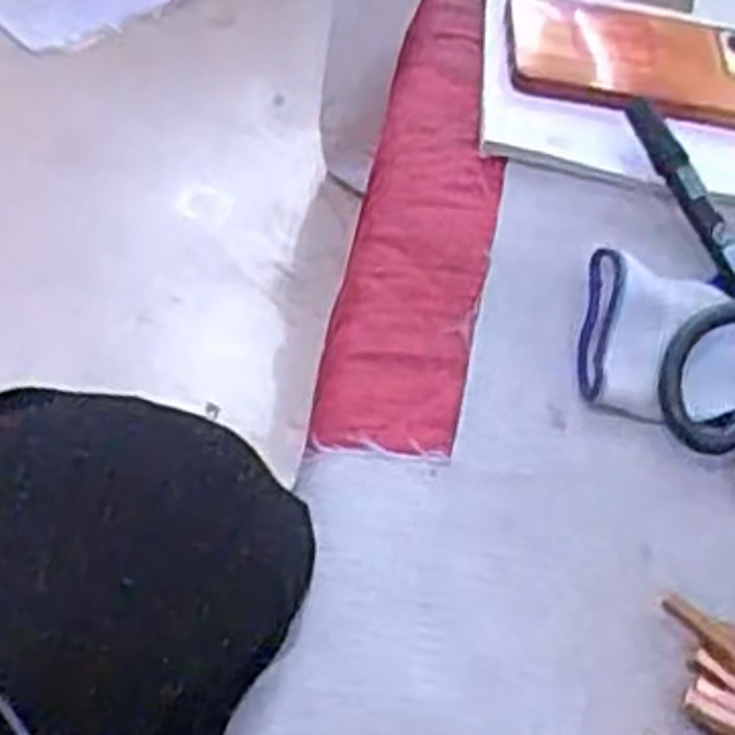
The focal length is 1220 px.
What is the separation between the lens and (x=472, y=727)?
37.2 cm

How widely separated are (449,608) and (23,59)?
0.959m

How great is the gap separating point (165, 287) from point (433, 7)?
530mm

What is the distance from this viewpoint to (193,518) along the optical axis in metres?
0.409

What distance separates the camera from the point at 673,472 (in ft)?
1.477

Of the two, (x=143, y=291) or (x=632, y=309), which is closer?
(x=632, y=309)

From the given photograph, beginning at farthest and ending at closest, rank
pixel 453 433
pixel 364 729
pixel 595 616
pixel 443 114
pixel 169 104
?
pixel 169 104, pixel 443 114, pixel 453 433, pixel 595 616, pixel 364 729

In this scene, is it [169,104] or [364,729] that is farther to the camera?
[169,104]

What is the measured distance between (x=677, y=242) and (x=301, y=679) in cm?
25.3

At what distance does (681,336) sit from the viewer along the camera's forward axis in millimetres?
479

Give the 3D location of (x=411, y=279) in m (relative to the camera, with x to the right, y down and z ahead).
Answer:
(0.018, -0.035, 0.493)

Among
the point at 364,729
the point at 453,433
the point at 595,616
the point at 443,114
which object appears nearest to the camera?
the point at 364,729

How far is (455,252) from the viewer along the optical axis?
503mm

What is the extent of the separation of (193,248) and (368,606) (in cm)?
76.8

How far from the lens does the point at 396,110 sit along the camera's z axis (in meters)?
0.572

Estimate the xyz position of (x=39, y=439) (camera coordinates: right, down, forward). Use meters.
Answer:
(-0.103, 0.023, 0.393)

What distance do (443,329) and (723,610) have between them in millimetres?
151

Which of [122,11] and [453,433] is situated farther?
[122,11]

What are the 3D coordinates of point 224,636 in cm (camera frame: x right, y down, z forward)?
(-5.0, 9.3, 42.6)

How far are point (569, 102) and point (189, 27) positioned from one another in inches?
32.90

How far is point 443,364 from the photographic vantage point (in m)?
0.471

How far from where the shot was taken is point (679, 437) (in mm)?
461

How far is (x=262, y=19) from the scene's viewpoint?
4.475 ft
